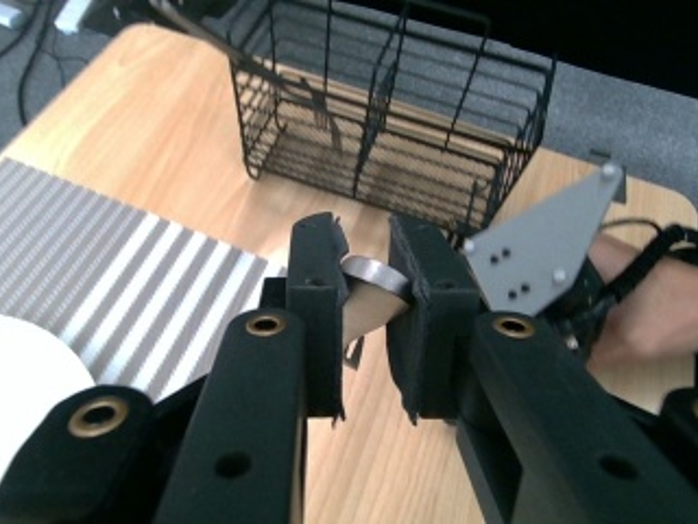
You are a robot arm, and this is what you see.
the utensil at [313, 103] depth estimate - 37.4 cm
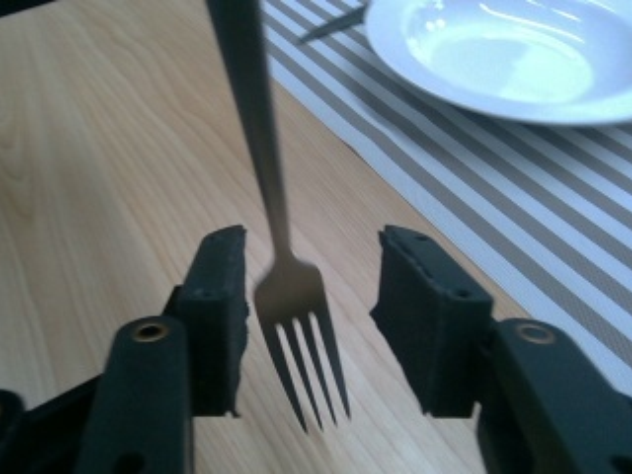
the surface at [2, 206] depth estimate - 25.1 cm
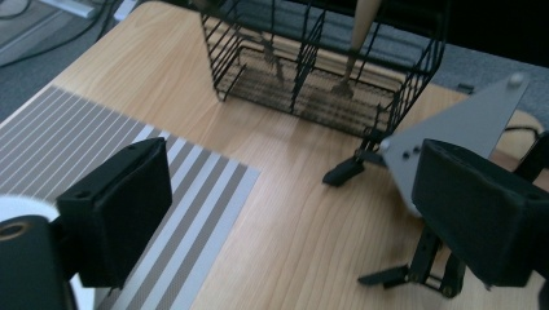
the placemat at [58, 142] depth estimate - 31.7 cm
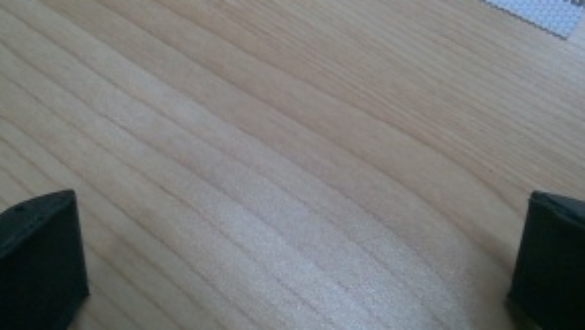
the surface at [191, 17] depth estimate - 13.3 cm
